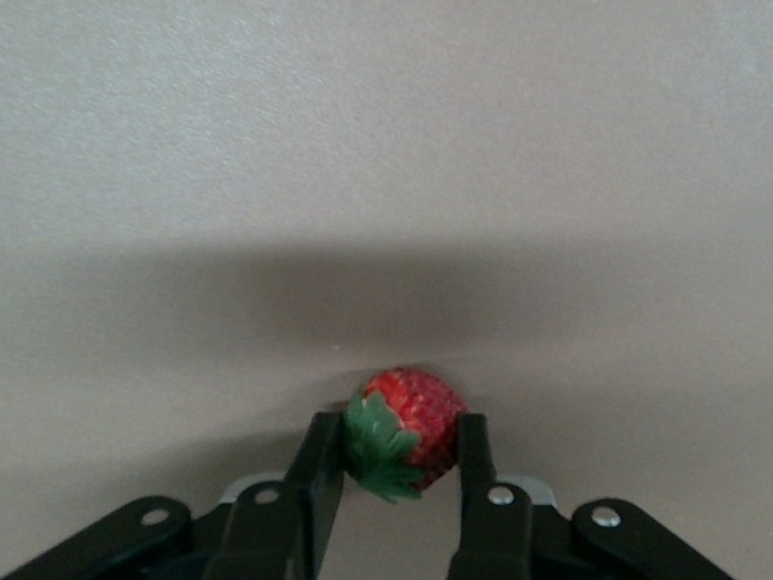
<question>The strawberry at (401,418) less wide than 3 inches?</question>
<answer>yep</answer>
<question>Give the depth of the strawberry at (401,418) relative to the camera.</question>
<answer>Roughly 0.148 metres from the viewpoint.</answer>
